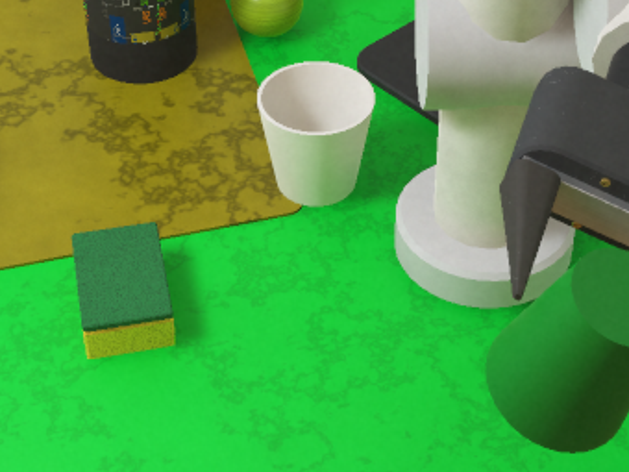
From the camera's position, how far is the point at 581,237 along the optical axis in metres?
1.049

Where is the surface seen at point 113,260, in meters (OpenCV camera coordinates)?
(-0.135, 0.016, 0.990)

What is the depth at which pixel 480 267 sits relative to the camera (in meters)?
0.979

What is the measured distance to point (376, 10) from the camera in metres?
1.258

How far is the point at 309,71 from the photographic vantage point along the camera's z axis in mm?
1069

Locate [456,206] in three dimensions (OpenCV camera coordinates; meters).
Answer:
(0.097, -0.020, 0.978)

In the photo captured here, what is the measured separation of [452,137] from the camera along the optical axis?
94.3 cm

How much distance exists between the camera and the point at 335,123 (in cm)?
109.0

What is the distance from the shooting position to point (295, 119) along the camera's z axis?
3.569 ft

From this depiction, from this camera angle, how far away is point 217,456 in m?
0.912

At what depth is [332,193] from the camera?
3.486ft
